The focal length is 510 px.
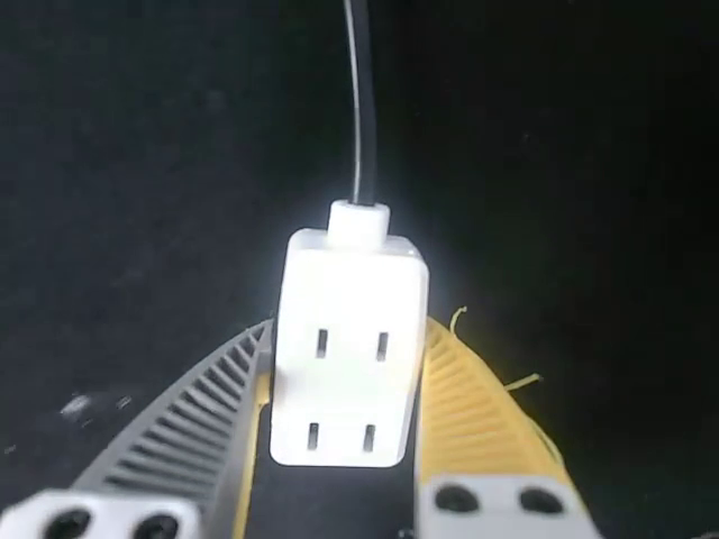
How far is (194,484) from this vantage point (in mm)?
78

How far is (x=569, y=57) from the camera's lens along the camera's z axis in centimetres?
12.1

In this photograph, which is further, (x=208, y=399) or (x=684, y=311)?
(x=684, y=311)

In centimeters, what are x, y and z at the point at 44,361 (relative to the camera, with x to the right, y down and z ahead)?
(-8.8, 2.9, 15.0)

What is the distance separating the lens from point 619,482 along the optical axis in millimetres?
174

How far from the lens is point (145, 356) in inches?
5.91

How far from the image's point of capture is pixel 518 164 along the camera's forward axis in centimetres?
13.1

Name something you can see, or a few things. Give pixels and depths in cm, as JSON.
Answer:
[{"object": "white outlet socket", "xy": [351, 294], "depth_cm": 10.5}]

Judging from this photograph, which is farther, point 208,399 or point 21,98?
point 21,98

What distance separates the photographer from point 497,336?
0.494 ft

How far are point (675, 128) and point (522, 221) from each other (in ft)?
0.14

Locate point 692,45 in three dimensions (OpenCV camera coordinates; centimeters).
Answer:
(8.2, -5.1, 12.0)

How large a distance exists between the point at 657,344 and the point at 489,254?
0.198ft

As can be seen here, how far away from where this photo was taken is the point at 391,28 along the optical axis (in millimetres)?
118

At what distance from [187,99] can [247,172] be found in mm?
22

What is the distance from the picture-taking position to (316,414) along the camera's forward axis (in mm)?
112

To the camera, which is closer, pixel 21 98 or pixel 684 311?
pixel 21 98
